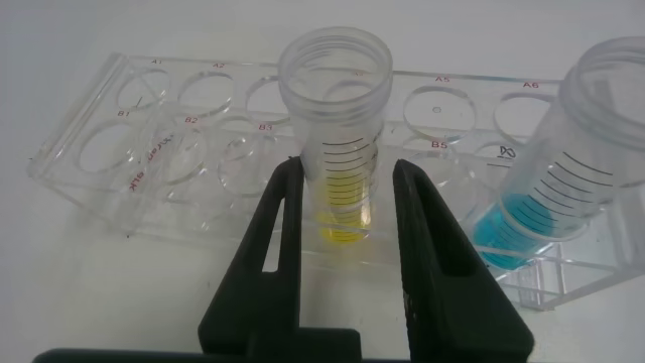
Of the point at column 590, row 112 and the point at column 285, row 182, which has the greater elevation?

The point at column 590, row 112

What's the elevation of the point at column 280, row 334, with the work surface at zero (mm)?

Roughly 108 mm

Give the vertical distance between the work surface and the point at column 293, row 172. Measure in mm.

Roughly 78 mm

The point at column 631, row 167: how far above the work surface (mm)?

Roughly 101 mm

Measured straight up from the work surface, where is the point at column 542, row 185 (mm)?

Roughly 79 mm

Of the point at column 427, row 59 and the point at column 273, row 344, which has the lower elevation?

The point at column 427, row 59

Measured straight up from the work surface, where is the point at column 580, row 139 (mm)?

Roughly 103 mm

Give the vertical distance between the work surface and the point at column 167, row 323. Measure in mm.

Roughly 0 mm

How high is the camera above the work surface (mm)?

Roughly 179 mm

